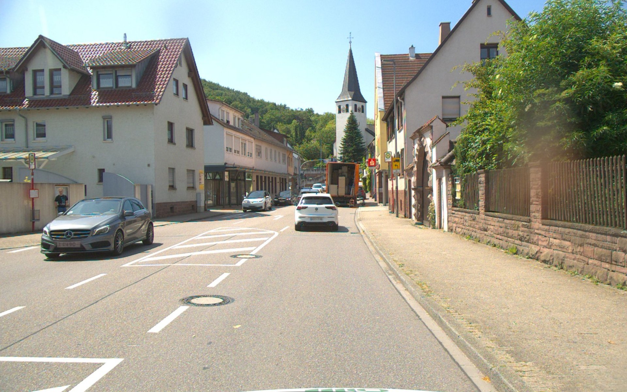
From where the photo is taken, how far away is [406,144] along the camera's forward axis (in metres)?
28.3

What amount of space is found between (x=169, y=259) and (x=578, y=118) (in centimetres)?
910

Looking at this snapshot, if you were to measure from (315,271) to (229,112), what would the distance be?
4276cm

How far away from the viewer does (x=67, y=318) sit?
6374 mm

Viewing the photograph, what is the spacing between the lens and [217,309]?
7.01 metres

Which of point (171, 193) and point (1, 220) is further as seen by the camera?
point (171, 193)

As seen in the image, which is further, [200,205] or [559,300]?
[200,205]

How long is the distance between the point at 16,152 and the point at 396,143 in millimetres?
23679

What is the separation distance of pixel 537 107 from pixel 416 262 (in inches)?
158

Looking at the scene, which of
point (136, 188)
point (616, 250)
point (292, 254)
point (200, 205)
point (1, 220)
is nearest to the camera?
point (616, 250)

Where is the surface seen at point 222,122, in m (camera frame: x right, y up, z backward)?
(-8.96, 6.27, -49.34)

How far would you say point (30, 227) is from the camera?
21.5 m

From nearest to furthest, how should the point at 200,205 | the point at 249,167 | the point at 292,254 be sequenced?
the point at 292,254 → the point at 200,205 → the point at 249,167

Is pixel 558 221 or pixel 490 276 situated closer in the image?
pixel 490 276

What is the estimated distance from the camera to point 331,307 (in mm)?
7114

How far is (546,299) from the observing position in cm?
700

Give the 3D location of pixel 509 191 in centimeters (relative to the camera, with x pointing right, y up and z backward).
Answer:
(446, 3, -1234)

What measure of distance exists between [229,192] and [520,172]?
44315 millimetres

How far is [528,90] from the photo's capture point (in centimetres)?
1138

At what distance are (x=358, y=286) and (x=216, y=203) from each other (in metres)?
42.2

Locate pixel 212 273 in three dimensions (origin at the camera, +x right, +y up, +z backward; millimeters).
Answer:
(-2025, -1456, -10010)

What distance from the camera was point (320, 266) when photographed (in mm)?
11067

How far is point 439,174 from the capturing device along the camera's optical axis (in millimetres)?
19358
